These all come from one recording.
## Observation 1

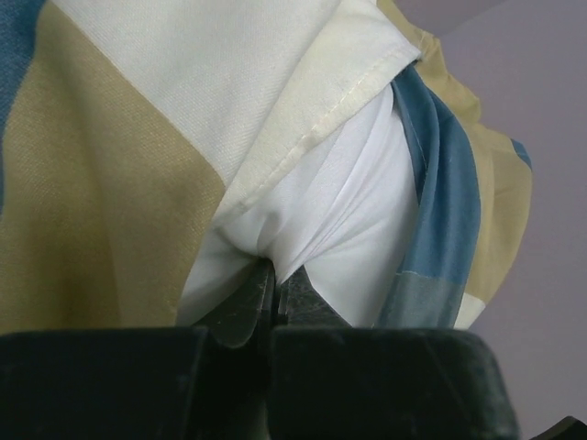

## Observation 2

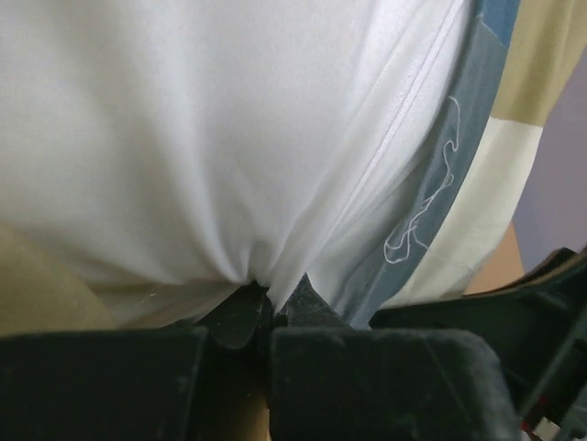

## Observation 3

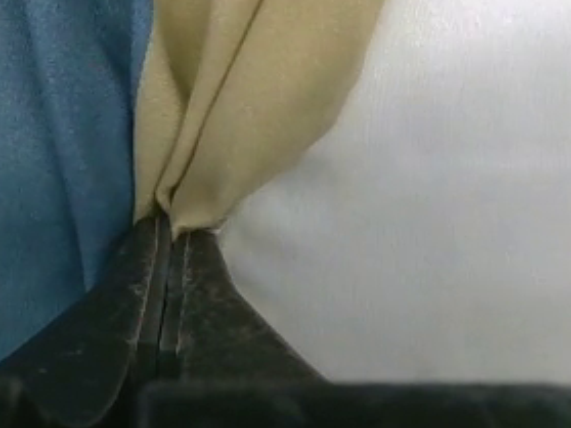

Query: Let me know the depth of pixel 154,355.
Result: Approximately 8.7 centimetres
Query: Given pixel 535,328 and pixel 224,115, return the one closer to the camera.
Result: Pixel 224,115
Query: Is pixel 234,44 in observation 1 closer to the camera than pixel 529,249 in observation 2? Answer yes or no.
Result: Yes
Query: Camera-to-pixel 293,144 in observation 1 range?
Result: Approximately 11.8 centimetres
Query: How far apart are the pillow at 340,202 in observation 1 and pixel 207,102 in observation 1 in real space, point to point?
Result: Approximately 6.0 centimetres
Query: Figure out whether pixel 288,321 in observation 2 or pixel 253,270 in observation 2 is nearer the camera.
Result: Pixel 288,321 in observation 2
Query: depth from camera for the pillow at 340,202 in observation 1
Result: Approximately 13.7 centimetres
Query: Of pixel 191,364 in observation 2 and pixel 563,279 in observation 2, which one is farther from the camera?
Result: Pixel 563,279 in observation 2
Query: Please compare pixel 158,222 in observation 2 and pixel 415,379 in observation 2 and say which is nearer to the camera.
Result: Pixel 415,379 in observation 2
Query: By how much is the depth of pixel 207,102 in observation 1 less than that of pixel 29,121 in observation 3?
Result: 3.9 centimetres
